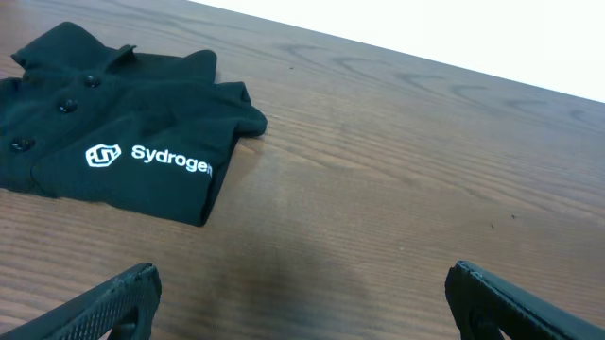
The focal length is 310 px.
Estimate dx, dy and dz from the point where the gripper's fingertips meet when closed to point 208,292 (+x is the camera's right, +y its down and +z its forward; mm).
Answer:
(-66, 51, 118)

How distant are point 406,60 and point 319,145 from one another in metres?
0.316

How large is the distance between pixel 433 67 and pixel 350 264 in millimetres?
449

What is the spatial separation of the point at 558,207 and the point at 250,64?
42.8 cm

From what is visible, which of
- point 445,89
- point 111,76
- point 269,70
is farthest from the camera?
point 445,89

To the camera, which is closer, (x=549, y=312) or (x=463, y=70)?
(x=549, y=312)

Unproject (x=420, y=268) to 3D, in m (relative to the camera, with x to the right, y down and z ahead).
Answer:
(0.099, 0.084, 0.262)

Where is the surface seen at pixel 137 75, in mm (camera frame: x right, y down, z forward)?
(-165, -94, 301)

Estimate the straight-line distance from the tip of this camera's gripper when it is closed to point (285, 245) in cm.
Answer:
15.8

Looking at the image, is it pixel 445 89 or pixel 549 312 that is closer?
pixel 549 312

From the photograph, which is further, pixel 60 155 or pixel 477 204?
pixel 477 204

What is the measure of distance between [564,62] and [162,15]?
0.726 m

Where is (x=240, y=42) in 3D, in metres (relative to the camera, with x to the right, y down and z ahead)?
(-0.098, -0.195, 0.468)

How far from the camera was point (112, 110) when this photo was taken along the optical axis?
0.259 metres

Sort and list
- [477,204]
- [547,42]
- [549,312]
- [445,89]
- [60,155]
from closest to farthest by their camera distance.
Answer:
[549,312] → [60,155] → [477,204] → [445,89] → [547,42]

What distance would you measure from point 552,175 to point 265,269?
40.3 cm

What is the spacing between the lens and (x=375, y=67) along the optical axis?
0.508 meters

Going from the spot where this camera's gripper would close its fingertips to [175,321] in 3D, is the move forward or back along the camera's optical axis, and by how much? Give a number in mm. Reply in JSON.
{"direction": "forward", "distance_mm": 101}

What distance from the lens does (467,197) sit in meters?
0.337

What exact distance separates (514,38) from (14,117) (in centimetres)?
71.2

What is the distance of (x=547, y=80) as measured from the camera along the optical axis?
0.605 m

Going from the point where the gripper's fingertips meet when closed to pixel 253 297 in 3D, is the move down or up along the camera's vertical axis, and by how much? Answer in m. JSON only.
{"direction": "down", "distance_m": 0.057}

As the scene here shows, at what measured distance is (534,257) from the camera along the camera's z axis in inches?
11.78

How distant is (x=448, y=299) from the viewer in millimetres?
97

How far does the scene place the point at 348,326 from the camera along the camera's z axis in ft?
0.713

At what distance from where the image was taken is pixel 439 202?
0.323 m

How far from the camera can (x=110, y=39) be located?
40.3cm
